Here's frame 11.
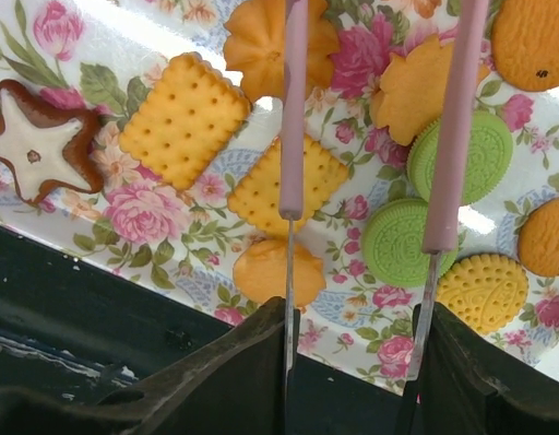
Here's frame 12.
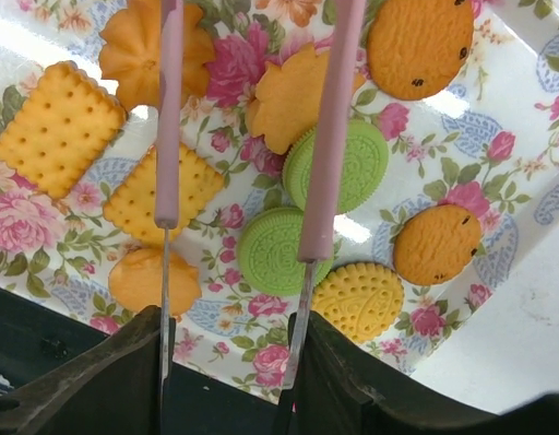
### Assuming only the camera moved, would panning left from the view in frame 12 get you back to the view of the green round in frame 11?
yes

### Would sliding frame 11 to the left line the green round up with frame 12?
yes

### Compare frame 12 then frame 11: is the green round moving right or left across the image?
right

